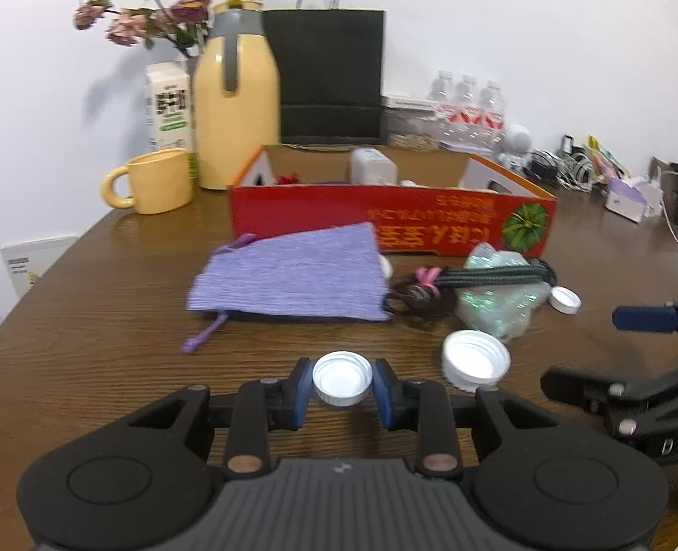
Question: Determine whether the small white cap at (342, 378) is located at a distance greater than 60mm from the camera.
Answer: yes

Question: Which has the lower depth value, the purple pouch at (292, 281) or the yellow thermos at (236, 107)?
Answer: the purple pouch

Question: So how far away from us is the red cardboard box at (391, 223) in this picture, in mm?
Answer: 289mm

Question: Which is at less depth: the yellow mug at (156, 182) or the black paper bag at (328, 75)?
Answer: the yellow mug

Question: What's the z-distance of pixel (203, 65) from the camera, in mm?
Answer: 399mm

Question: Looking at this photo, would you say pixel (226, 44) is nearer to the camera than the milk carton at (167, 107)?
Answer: yes

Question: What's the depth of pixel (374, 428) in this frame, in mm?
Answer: 158mm

